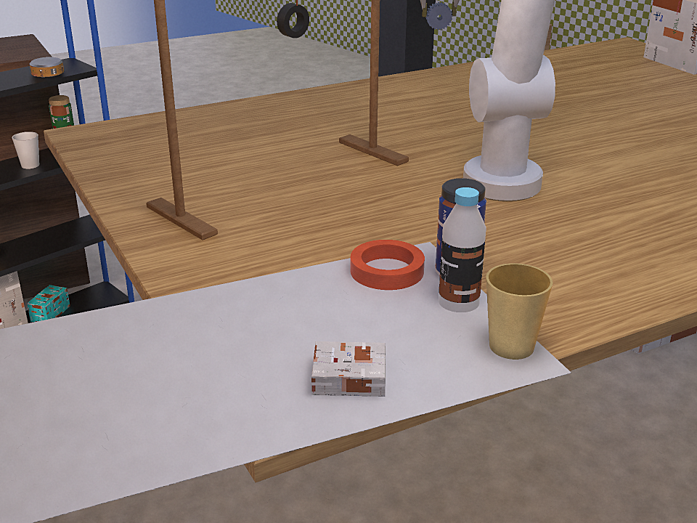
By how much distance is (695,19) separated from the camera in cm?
208.1

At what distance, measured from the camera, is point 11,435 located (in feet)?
3.142

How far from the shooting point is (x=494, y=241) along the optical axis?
1360 millimetres

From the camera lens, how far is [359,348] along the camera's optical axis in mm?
1056

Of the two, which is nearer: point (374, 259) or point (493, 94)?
point (374, 259)

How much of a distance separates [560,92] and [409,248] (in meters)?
0.893

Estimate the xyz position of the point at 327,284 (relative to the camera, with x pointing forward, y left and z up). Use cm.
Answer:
(124.3, 3.0, -3.2)

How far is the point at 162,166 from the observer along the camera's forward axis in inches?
63.59

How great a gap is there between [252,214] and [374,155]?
32.3 centimetres

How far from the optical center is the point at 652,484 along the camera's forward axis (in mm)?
2066

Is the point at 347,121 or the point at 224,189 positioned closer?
the point at 224,189

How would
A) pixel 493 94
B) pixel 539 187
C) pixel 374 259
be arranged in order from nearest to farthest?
pixel 374 259 → pixel 493 94 → pixel 539 187

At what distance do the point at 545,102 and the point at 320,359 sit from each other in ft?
2.120

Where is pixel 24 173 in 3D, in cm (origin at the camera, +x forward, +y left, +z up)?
(238.3, 88.3, 23.8)

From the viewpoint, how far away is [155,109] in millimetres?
4361

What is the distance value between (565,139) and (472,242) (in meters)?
0.708

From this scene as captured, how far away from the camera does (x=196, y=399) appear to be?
1013mm
